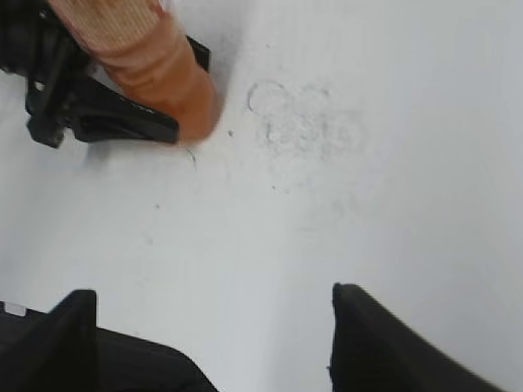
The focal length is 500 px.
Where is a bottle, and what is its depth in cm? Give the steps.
Position in the image: (135, 37)
Edges: (114, 80), (177, 22)
Apparent span = √((177 - 114)² + (80 - 22)²) = 86 px
True span ≈ 5.1 cm
Depth = focal length × true span / apparent span = 500 × 5.1 / 86 = 29.7 cm
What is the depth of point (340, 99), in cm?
36.0
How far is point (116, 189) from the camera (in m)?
0.382
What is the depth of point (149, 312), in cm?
34.6
